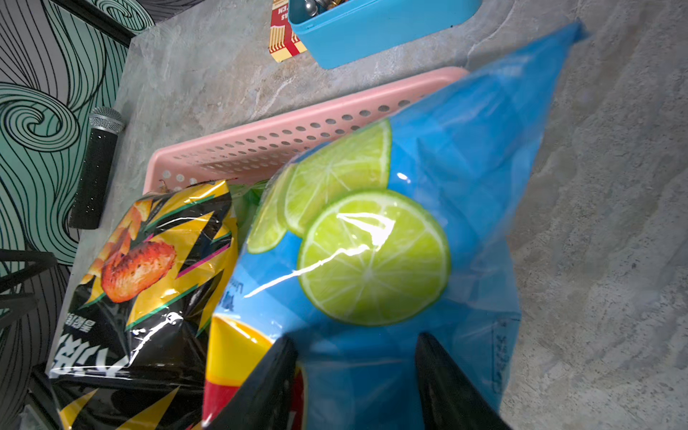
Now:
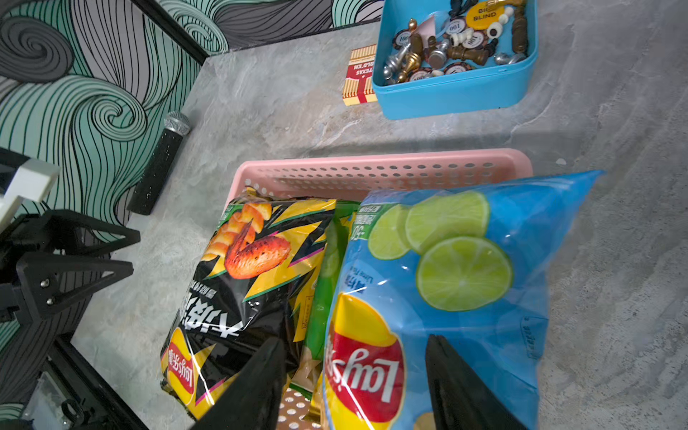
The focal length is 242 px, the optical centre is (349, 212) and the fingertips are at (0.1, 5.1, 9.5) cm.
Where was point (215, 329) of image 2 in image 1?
[93, 371]
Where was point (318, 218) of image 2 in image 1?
[210, 208]
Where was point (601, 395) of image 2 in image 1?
[595, 373]
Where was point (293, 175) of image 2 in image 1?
[214, 156]
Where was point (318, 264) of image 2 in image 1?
[226, 266]
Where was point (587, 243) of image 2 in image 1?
[570, 182]
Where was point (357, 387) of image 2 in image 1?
out of view
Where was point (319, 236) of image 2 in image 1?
[217, 231]
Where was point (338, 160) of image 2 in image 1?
[250, 127]
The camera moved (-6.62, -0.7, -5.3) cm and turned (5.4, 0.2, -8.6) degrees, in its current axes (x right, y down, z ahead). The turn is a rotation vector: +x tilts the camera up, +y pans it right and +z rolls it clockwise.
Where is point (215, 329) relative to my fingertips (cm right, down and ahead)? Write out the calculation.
In image 1: (93, 371)
Lens distortion: small
With the camera's turn undone = (93, 371) rotated by (-5.4, -0.2, 8.6) degrees = (51, 362)
Disparity in x = 51 − 215 = -164 px
Pixels from centre = 51 − 349 = -298 px
Depth = (focal length × move right − pixels from centre × move ahead) / disparity = (242 × (-6.62) − (-298) × (-5.3)) / (-164) = (-1602.04 − 1579.4) / (-164) = -3181.44 / (-164) = 19.4 cm
Right of the camera ≈ -10.9 cm
Down from the camera ≈ 8.8 cm
Offset = (right, down, depth) − fingertips = (-10.9, 8.8, 19.4) − (0.1, 5.1, 9.5) = (-11.0, 3.7, 9.9) cm
If I closed now, would that point be between the fingertips? no
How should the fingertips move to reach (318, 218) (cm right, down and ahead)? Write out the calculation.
In image 1: (210, 208)
Lens distortion: small
With the camera's turn undone = (210, 208) rotated by (-5.4, -0.2, 8.6) degrees = (209, 210)
Disparity in x = 209 − 318 = -109 px
Pixels from centre = 209 − 349 = -140 px
Depth = (focal length × move right − pixels from centre × move ahead) / disparity = (242 × (-6.62) − (-140) × (-5.3)) / (-109) = (-1602.04 − 742) / (-109) = -2344.04 / (-109) = 21.5 cm
Right of the camera = (x − centre x) × depth / focal length = (318 − 349) × 21.5 / 242 = -2.8 cm
Down from the camera = (y − centre y) × depth / focal length = (218 − 212) × 21.5 / 242 = 0.5 cm
Offset = (right, down, depth) − fingertips = (-2.8, 0.5, 21.5) − (0.1, 5.1, 9.5) = (-2.9, -4.6, 12.0) cm
If I closed now, would that point be between the fingertips? no
